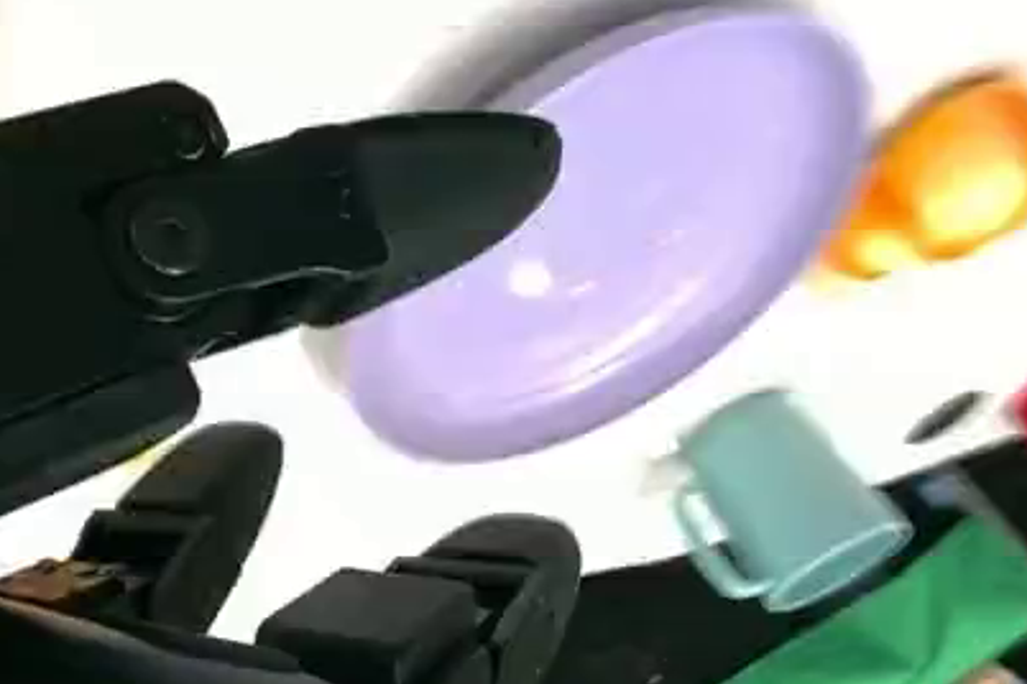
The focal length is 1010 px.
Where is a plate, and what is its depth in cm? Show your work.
Location: (634, 246)
Opposite edges: (450, 461), (786, 14)
Size in pixels = √((786 - 450)² + (461 - 14)²) = 559 px
Physical size ≈ 18.5 cm
Depth = focal length × physical size / size in pixels = 1010 × 18.5 / 559 = 33.4 cm
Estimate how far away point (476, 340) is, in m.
0.37
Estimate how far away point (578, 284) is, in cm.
37.0
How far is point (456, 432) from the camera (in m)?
0.39
